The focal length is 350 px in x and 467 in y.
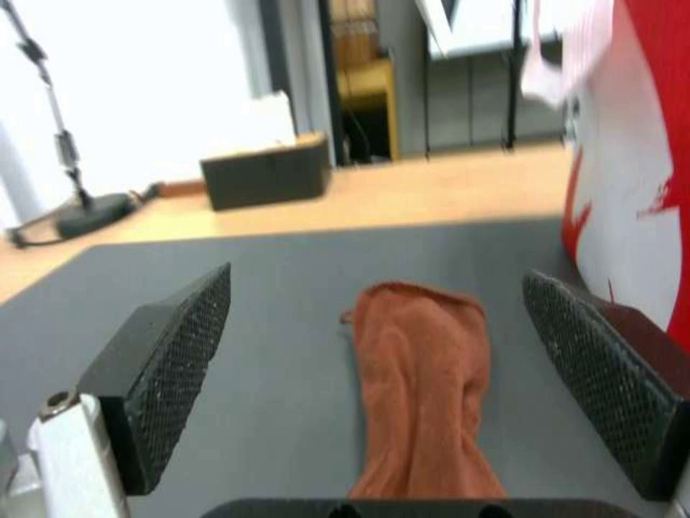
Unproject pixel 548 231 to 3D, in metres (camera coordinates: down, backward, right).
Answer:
(-0.026, -0.414, 0.241)

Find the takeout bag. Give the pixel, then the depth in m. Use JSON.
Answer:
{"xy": [632, 180], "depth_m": 0.215}

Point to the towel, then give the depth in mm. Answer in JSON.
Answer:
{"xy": [424, 374], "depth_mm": 228}

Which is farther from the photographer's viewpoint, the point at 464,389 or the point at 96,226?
the point at 96,226

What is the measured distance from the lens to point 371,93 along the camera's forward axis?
206.4cm

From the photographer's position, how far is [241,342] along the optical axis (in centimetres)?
35.6

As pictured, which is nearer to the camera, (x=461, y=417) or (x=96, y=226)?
(x=461, y=417)

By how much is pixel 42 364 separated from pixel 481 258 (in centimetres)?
50.3

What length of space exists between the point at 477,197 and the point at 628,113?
12.26 inches

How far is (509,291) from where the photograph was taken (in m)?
0.343

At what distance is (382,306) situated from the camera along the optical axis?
281 millimetres

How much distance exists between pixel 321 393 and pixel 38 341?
1.271 feet

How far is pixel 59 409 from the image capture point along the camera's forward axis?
0.066 metres

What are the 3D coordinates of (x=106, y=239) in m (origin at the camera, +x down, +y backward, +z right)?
(-0.029, -0.666, -0.458)

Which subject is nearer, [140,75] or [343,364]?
[343,364]

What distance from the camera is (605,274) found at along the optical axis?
0.258m

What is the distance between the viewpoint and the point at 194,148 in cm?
89.1

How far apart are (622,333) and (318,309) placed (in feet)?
1.016

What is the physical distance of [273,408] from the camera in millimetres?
287
